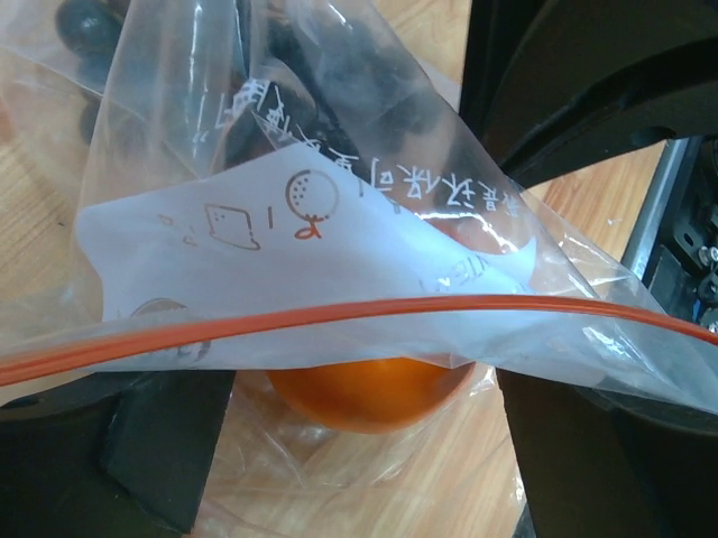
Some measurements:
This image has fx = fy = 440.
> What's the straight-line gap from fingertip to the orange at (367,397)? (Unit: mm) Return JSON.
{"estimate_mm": 24}
